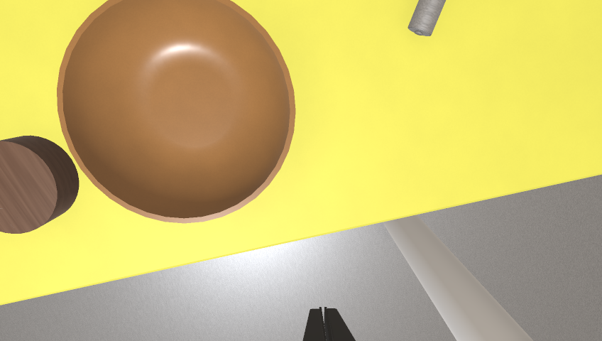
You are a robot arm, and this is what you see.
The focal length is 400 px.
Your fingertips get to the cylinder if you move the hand 15.6 cm left, 0.7 cm up and 12.4 cm forward.
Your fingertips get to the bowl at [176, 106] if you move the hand 7.7 cm left, 4.9 cm up and 14.3 cm forward.
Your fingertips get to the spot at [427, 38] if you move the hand 7.4 cm right, 9.0 cm up and 14.5 cm forward.
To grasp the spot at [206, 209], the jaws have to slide left.
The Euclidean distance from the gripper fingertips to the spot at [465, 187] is 17.8 cm.
